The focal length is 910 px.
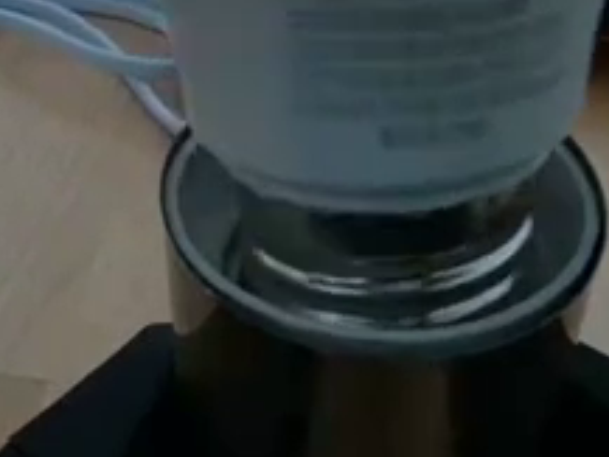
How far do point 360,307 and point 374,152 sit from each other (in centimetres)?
1.3

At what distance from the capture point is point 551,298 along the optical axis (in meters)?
0.075

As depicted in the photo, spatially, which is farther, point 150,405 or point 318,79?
point 150,405

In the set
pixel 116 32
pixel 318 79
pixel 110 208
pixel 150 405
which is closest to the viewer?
pixel 318 79

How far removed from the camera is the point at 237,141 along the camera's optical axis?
6.9 centimetres

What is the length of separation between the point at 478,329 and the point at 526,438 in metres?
0.019

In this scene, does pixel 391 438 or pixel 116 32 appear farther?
pixel 116 32

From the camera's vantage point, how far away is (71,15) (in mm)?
252

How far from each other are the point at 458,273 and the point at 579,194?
16mm

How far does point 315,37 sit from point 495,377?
0.033 m

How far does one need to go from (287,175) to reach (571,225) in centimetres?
2.7

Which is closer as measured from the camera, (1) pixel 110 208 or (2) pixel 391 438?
(2) pixel 391 438

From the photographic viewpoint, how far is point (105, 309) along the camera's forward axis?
6.98 inches

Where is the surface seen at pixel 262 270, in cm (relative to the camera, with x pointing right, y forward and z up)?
(-0.4, 7.4, -0.3)

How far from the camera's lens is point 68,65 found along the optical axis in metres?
0.246

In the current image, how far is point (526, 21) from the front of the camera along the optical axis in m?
0.061

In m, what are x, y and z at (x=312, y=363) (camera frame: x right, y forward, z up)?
(0.001, 0.073, -0.011)

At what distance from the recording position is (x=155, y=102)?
23.0cm

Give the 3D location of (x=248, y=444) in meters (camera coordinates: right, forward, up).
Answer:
(-0.005, 0.084, -0.020)

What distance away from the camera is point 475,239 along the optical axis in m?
0.074

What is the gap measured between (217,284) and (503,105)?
0.027 metres

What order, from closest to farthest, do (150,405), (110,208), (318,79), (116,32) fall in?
(318,79) → (150,405) → (110,208) → (116,32)

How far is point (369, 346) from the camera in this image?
71 mm
